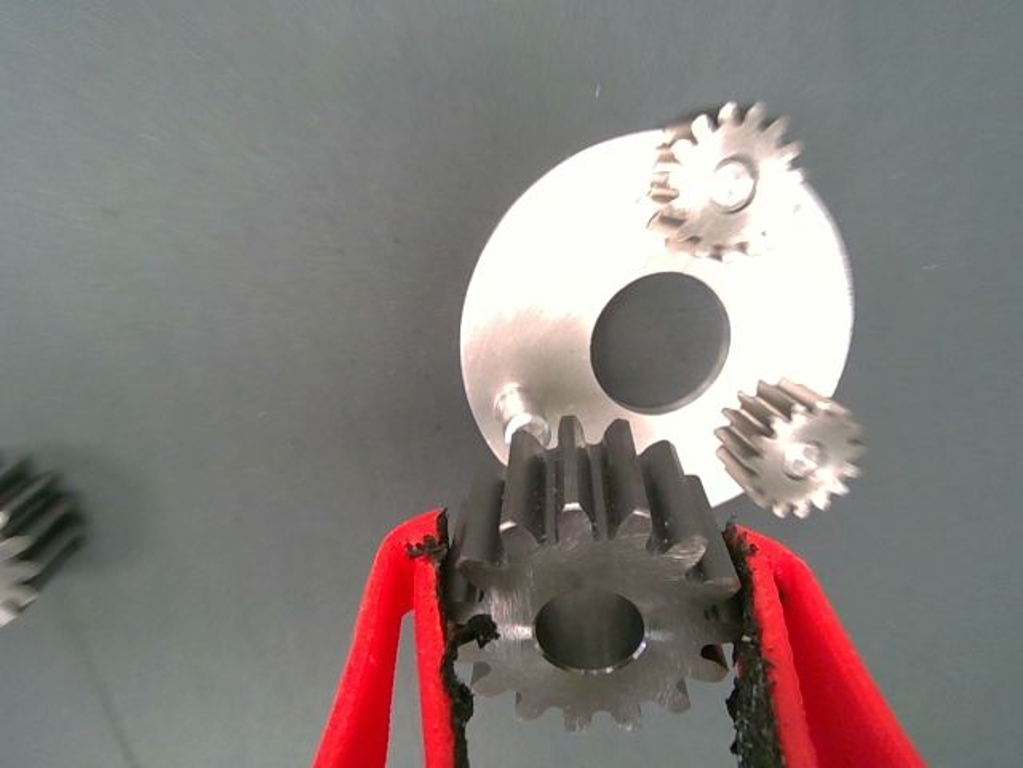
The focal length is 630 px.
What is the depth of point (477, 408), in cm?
22.7
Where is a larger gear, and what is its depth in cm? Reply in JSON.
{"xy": [27, 536], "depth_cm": 21.0}
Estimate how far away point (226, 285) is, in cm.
20.8
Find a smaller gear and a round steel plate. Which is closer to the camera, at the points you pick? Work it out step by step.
Smaller gear: at (595, 596), depth ≈ 8.8 cm
Round steel plate: at (537, 311), depth ≈ 21.8 cm
Compare the depths: 8.8 < 21.8
Closer to the camera: smaller gear
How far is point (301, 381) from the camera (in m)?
0.22
